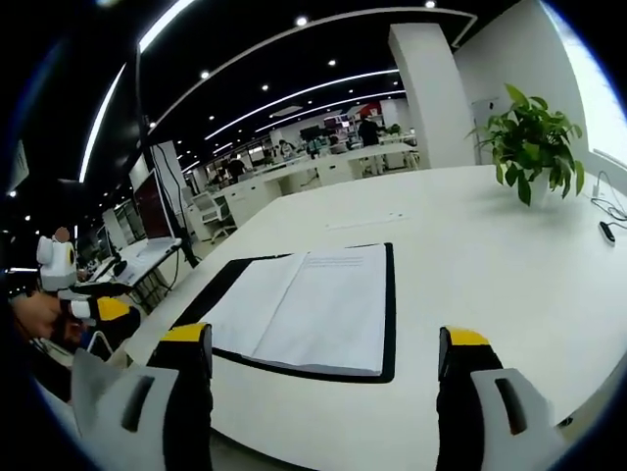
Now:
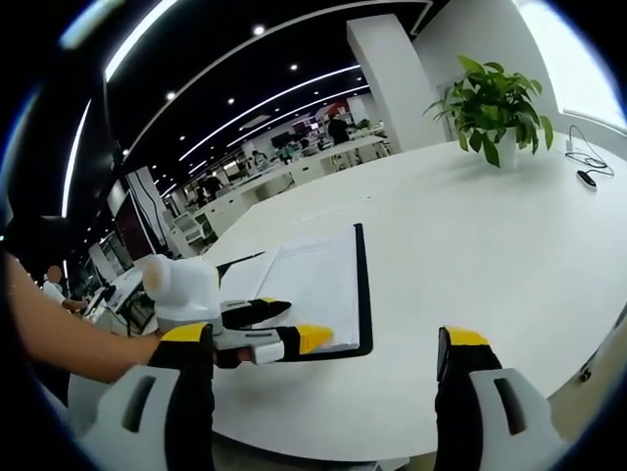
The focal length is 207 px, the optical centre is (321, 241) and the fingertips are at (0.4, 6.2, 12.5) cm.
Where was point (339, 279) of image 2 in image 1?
[367, 301]
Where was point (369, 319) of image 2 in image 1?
[393, 345]
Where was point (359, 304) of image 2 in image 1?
[385, 330]
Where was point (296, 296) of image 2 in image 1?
[321, 312]
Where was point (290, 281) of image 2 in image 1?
[316, 293]
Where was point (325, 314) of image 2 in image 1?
[350, 336]
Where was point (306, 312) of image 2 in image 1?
[330, 330]
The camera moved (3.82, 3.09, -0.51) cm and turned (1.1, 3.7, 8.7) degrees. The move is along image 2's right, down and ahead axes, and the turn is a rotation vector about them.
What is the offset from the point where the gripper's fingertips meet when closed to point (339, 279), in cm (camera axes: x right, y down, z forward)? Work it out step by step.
Match in image 1: (367, 301)
Lens distortion: too large to triangulate
Estimated depth ≈ 31.3 cm
Right of the camera = (x - centre x) × depth / focal length = (339 - 321) × 31.3 / 207 = 2.7 cm
Down from the camera = (y - centre y) × depth / focal length = (279 - 241) × 31.3 / 207 = 5.7 cm
Offset = (right, down, depth) - fingertips = (2.7, 5.7, 31.3) - (0.4, 6.2, 12.5) = (2.3, -0.5, 18.8) cm
If I closed now, would that point be between the fingertips? no
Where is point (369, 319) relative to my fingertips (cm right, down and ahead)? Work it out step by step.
Match in image 1: (393, 345)
Lens distortion: too large to triangulate
Estimated depth ≈ 23.7 cm
Right of the camera ≈ 6.0 cm
Down from the camera ≈ 9.6 cm
Offset = (right, down, depth) - fingertips = (6.0, 9.6, 23.7) - (0.4, 6.2, 12.5) = (5.6, 3.4, 11.2) cm
If I closed now, would that point be between the fingertips? no
